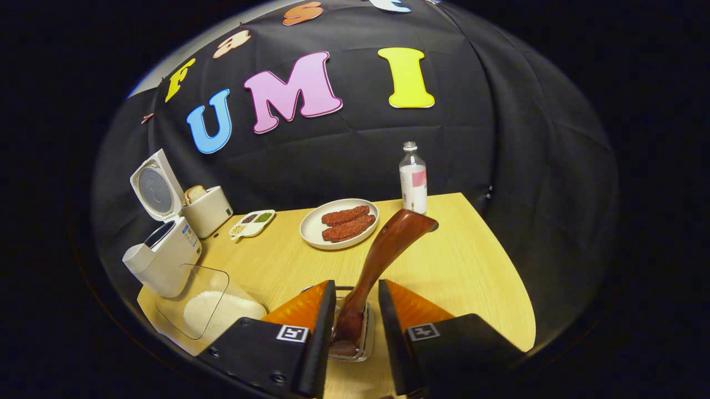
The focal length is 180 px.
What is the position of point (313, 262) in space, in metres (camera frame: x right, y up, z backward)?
(-0.085, -0.135, -0.332)

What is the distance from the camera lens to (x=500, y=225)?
53.2 cm

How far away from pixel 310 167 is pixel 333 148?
0.115m

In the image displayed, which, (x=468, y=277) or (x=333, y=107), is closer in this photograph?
(x=468, y=277)

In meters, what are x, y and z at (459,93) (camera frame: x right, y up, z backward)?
(0.352, 0.423, -0.427)

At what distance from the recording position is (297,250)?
1.242 feet

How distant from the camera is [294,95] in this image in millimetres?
479

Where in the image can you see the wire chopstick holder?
(364, 344)

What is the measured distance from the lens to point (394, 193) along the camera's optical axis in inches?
24.76

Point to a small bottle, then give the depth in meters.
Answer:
[413,180], 0.349 meters

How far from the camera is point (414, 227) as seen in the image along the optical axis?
0.337 ft

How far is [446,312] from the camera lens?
0.246ft

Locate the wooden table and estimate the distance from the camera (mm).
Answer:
(466, 277), 209 mm

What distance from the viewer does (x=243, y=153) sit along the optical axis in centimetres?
59.8

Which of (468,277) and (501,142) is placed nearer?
(468,277)

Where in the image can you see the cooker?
[163,257]

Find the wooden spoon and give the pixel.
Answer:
(383,255)

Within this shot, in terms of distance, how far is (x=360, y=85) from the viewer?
17.85 inches

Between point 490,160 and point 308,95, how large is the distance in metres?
0.706

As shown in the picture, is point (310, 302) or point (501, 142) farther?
point (501, 142)

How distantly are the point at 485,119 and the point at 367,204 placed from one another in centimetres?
56.1

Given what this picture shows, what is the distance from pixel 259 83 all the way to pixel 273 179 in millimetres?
453
